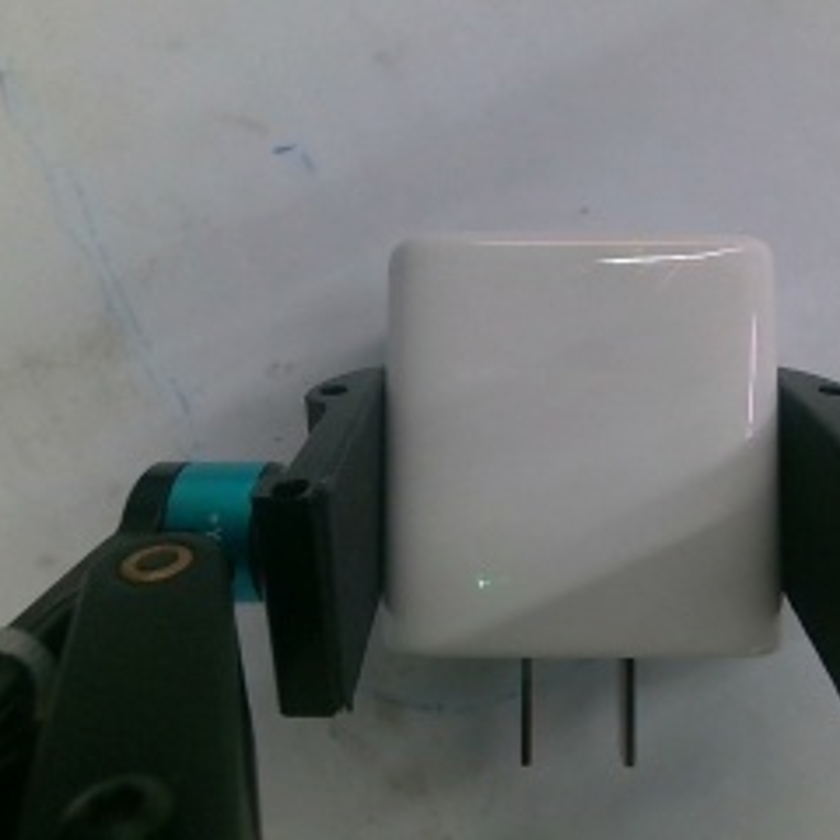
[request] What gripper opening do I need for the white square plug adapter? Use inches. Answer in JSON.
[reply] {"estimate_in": 1.7}
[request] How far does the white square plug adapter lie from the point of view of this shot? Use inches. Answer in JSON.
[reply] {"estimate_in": 3.3}
